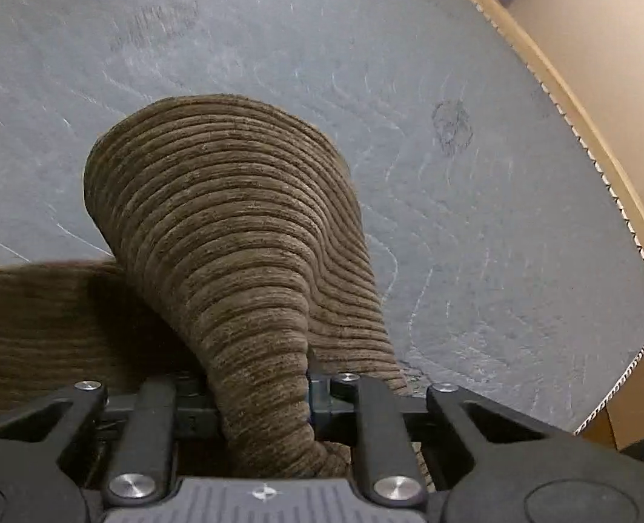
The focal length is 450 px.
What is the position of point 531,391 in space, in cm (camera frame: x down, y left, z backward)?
(12.5, -20.6, -39.4)

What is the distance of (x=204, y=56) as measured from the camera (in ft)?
1.34

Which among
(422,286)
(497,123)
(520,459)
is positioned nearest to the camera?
(520,459)

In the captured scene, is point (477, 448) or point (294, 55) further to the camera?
point (294, 55)

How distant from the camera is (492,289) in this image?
435mm

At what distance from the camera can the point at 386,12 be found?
703 mm

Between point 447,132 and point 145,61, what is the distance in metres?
0.38

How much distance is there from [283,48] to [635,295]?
2.263 feet

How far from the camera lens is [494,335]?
0.40 metres

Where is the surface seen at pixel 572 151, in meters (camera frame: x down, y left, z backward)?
(-0.222, -0.525, -0.811)

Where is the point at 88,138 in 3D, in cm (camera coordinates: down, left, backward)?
(-9.4, 17.4, -30.0)

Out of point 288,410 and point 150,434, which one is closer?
point 150,434

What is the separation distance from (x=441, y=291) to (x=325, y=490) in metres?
0.35

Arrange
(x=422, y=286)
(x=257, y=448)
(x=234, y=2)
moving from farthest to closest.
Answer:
(x=234, y=2) → (x=422, y=286) → (x=257, y=448)

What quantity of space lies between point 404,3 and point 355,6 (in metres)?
0.19

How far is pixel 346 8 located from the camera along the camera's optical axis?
2.067ft

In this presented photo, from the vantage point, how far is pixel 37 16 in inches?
13.16

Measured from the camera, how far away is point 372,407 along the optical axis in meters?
0.10

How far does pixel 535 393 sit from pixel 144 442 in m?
0.42

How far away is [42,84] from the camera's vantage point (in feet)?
0.99

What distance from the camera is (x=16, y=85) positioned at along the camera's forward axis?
0.942 feet

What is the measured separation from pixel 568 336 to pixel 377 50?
0.46 metres

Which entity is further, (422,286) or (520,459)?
(422,286)
